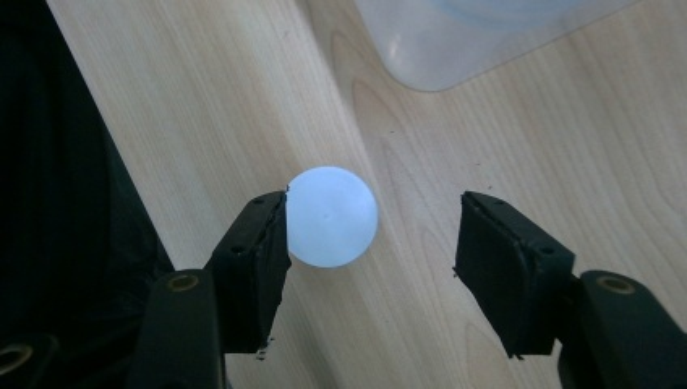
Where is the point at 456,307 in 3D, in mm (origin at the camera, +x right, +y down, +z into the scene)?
(62, 62, 193)

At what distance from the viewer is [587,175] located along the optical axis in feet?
0.630

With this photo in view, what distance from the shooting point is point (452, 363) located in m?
0.194

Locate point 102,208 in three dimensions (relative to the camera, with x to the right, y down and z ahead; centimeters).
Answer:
(-18.8, 1.1, 27.4)

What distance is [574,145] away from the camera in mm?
192

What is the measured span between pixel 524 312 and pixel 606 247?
0.164 m

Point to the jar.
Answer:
[332,216]

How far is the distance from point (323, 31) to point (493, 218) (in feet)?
0.489

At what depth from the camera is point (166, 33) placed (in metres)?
0.191

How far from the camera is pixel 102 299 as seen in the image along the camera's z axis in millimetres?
320

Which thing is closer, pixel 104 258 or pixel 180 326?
pixel 180 326

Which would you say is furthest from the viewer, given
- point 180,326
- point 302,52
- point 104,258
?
point 104,258

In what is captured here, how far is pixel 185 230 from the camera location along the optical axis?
7.57 inches

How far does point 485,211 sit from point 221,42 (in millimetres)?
168

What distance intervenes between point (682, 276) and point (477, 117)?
144mm

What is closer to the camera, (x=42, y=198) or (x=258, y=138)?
(x=258, y=138)

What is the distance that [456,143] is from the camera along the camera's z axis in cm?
19.1

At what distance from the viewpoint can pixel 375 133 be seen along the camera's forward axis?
0.627 ft
